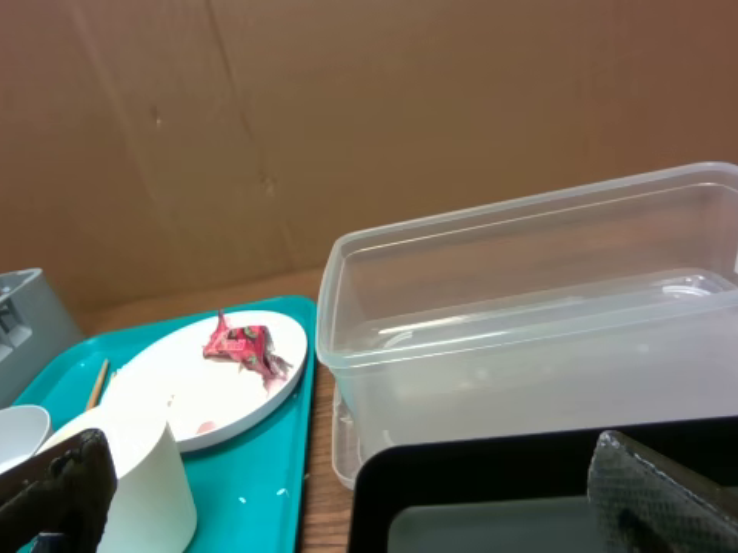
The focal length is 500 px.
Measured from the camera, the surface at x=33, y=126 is 23 inches away.
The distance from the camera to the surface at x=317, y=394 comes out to 16 inches.
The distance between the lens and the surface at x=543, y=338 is 10 inches.
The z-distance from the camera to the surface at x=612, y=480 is 4 inches.
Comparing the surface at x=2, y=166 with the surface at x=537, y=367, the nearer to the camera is the surface at x=537, y=367.
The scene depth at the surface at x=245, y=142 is 23 inches.
